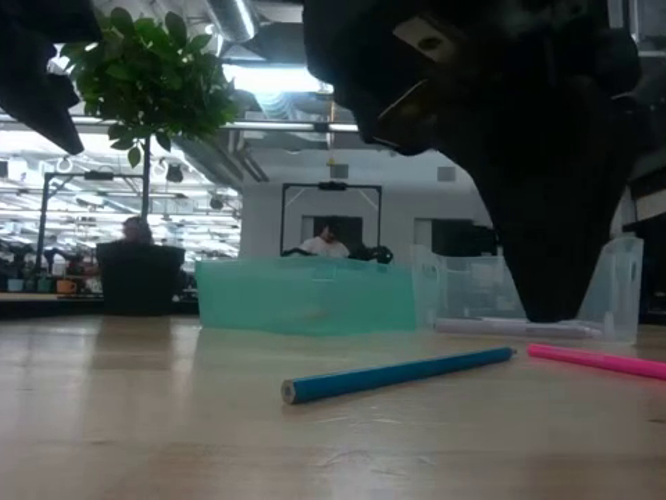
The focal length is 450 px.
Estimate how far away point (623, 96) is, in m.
0.205
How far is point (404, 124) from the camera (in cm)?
21.5
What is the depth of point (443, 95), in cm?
20.3
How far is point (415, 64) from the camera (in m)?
0.187
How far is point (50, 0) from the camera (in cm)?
36.8
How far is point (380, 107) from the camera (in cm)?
19.9
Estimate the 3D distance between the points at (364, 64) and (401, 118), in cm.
7.0
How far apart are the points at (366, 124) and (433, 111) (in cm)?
3.3
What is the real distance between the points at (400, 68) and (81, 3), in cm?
33.8
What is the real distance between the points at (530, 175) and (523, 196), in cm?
0.7
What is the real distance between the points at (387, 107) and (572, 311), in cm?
11.3
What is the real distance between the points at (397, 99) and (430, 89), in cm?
1.6
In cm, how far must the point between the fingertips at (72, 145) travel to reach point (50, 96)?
4.0
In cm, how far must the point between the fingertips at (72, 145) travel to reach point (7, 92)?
5.5
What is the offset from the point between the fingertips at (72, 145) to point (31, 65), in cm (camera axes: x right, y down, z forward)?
-1.2, -5.4, -3.1
